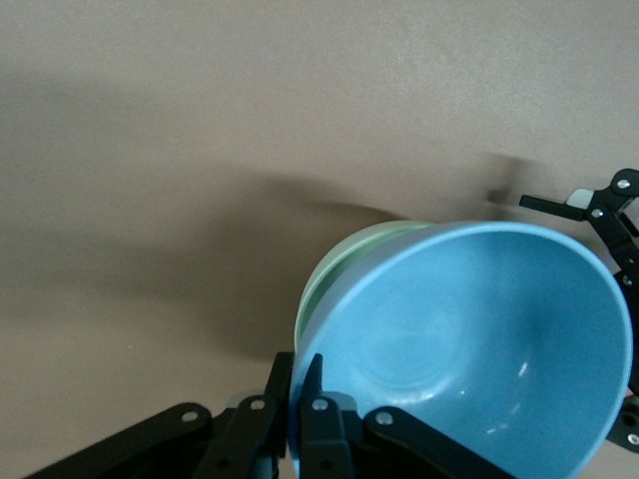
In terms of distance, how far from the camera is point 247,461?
86 millimetres

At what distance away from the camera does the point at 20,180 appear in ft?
0.71

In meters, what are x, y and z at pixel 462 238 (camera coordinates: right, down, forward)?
(0.059, -0.002, 0.162)

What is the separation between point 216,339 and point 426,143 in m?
0.20

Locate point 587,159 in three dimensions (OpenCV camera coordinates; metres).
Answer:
(0.182, -0.058, 0.263)

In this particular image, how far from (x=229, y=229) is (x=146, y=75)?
0.316ft

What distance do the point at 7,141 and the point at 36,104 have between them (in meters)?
0.03

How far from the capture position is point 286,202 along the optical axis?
0.797 ft

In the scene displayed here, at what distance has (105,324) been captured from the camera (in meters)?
0.26

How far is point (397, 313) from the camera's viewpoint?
18.0cm

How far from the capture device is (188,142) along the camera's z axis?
0.22 metres

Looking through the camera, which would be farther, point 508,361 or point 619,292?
point 508,361

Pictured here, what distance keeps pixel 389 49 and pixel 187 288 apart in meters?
0.19

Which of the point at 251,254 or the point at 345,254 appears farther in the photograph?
the point at 251,254

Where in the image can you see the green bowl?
(344, 262)

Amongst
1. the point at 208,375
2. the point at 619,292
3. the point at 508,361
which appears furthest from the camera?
the point at 208,375

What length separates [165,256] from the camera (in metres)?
0.24

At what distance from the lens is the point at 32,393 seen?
26.9 cm
